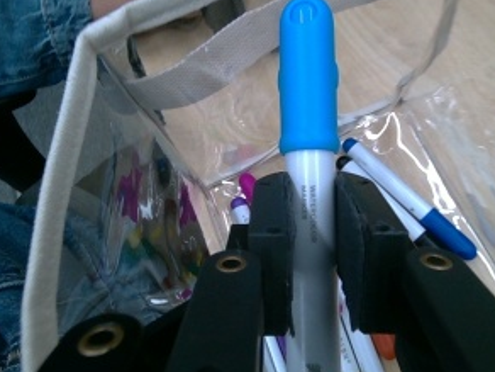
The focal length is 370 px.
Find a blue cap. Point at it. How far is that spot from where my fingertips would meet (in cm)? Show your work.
Where the fingertips would meet: pixel (308, 198), depth ≈ 11.2 cm
Blue cap: pixel (309, 75), depth ≈ 11.1 cm
Forward = object depth - fingertip depth = 11.1 - 11.2 = -0.1 cm
Right of the fingertips ≈ 0.0 cm
Down from the fingertips ≈ -3.7 cm
Total distance = √(forward² + right² + down²) = √((-0.1)² + 0.0² + (-3.7)²) = 3.7 cm
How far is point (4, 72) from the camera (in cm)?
35.2
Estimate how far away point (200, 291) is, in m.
0.063
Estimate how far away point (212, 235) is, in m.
0.311
